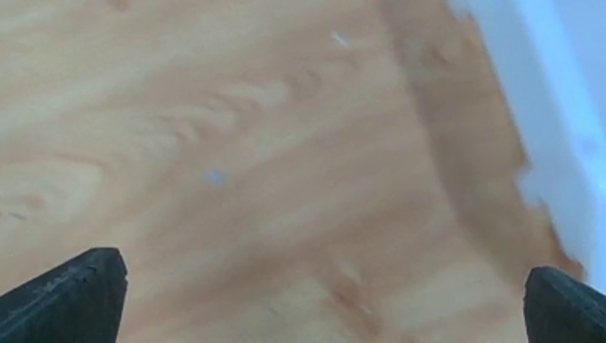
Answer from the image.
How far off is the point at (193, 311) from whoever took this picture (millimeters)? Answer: 291mm
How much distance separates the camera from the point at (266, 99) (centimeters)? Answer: 31.1cm
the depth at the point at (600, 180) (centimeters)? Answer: 21.7cm
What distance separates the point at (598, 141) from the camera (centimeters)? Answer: 22.0cm
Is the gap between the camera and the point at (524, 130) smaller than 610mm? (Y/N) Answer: Y
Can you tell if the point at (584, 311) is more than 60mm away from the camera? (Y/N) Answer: Y
